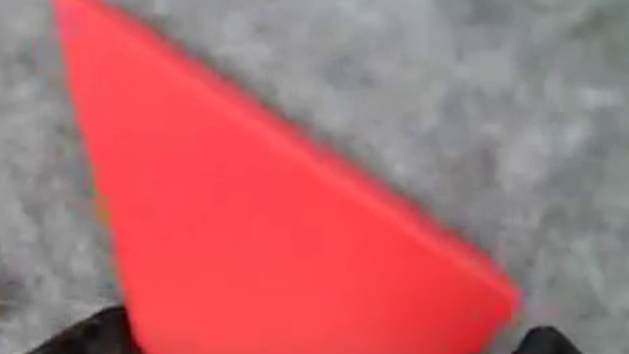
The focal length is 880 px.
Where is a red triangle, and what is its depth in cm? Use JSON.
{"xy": [303, 307], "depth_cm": 10.9}
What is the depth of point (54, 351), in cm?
10.7
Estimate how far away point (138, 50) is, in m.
0.097
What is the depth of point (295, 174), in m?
0.101
